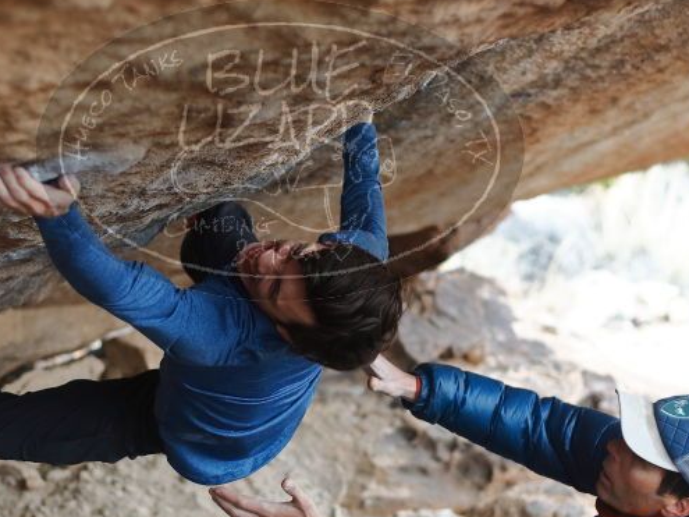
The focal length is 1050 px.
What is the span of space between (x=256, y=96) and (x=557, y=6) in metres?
0.58

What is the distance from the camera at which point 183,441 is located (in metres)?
2.49

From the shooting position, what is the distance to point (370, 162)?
249cm

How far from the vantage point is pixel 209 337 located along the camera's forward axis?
2123 mm

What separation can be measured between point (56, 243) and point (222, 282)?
0.56 metres

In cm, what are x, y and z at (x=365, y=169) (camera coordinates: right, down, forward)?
(5, -21, 248)

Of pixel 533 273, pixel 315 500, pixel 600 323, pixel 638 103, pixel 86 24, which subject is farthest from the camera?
pixel 533 273

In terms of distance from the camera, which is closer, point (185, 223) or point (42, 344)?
point (185, 223)

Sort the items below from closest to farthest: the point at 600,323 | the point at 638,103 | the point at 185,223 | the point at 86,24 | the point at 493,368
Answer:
the point at 86,24, the point at 185,223, the point at 638,103, the point at 493,368, the point at 600,323

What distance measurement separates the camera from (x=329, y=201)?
3.19 m

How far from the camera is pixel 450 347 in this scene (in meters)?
5.83

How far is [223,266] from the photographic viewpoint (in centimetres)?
246

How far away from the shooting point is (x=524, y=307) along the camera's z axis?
724 cm

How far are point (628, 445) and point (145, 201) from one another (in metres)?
1.21

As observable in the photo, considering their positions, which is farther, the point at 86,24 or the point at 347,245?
the point at 347,245

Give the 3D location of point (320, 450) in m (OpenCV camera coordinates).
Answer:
(-0.11, 0.93, 5.03)

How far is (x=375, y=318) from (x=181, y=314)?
38cm

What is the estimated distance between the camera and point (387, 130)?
310 centimetres

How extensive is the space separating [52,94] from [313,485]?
3395mm

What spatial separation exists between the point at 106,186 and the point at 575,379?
4.04 meters

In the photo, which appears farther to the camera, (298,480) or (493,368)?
(493,368)

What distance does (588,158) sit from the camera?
4.40 m

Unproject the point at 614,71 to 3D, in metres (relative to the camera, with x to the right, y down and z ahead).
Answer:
(0.83, -0.57, 3.30)
